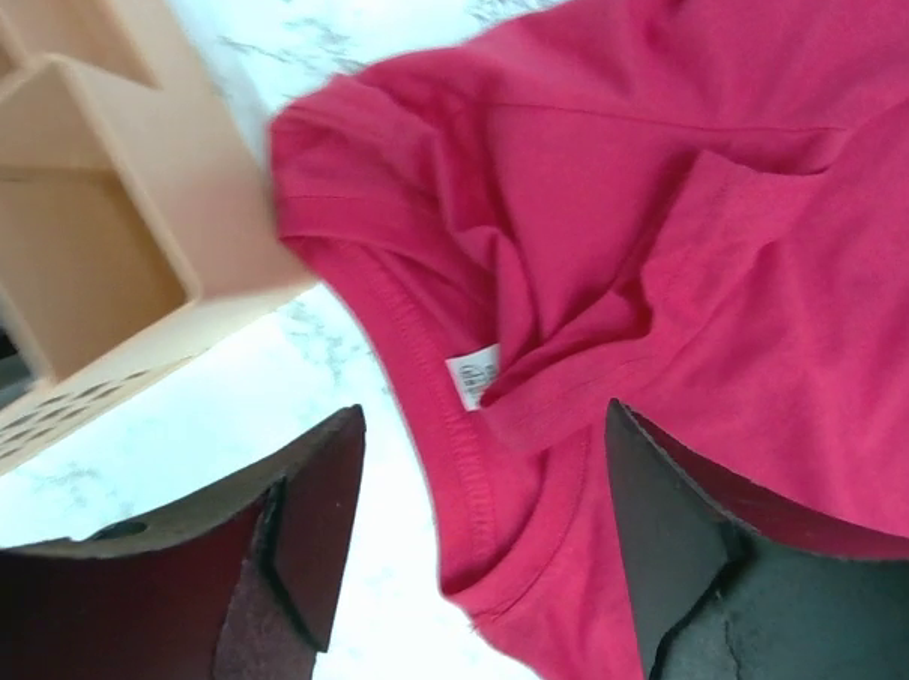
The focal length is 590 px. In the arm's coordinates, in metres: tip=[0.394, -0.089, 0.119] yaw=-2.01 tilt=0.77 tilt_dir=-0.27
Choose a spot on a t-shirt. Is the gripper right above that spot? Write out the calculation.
T-shirt: pixel (672, 200)
Going straight down, the gripper lands at: (521, 365)
Gap right in the picture ≈ 0.057 m
Gap up in the picture ≈ 0.063 m
Picture right, in the arm's axes = (cos(yaw), sin(yaw)) = (cos(-2.01), sin(-2.01)) = (-0.425, -0.905)
Picture up, in the arm's axes = (-sin(yaw), cos(yaw)) = (0.905, -0.425)
Move = gap right × picture right + gap up × picture up = 0.057 × (-0.425, -0.905) + 0.063 × (0.905, -0.425) = (0.033, -0.078) m
Target = tip + move = (0.394, -0.089) + (0.033, -0.078) = (0.427, -0.167) m
Length of the move = √(0.033² + (-0.078)²) = 0.085 m
Lined up (within 0.02 m)? 0.085 ≥ 0.02, so no
